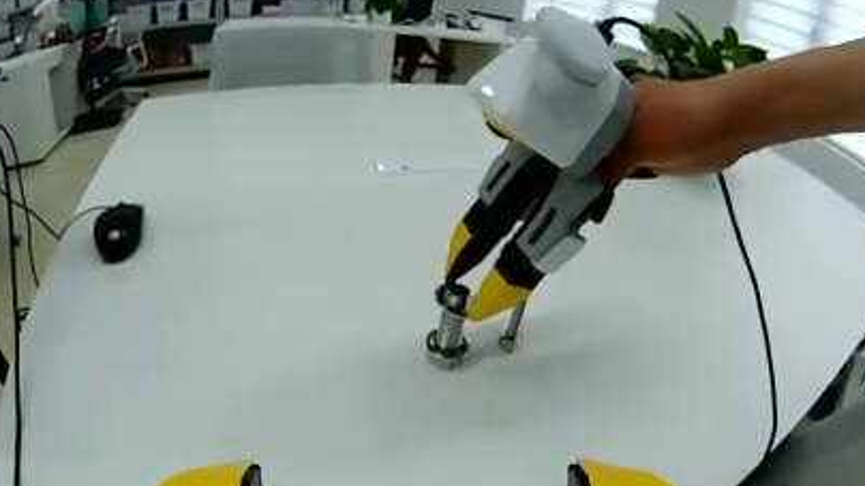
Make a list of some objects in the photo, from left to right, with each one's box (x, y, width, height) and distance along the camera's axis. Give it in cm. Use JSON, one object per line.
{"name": "black computer mouse", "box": [92, 201, 51, 62], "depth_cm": 41.5}
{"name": "green potted plant", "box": [597, 15, 170, 64], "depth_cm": 78.7}

